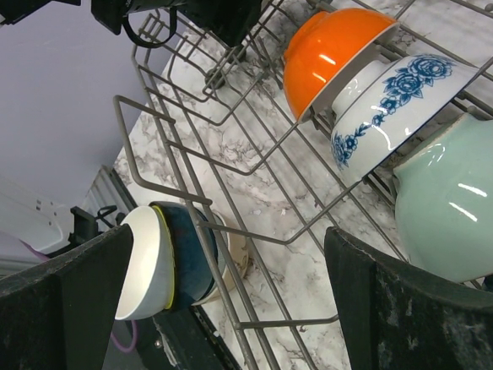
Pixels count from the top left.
The remaining forward travel before the fingers are even with the mint green bowl at pixel (451, 201) is 2.4 cm.
The left/right displacement of the mint green bowl at pixel (451, 201) relative to the tool tip is 11.7 cm right.
The fingertips would come level with the white bowl at pixel (391, 99) after a forward move of 9.6 cm.
The approach-axis offset between the TCP and the orange bowl at pixel (329, 42) is 17.6 cm.
The sideways correction needed to align the end effector with the orange bowl at pixel (329, 42) is 7.8 cm right.
In the photo, the white bowl at pixel (391, 99) is found to the right of the gripper.
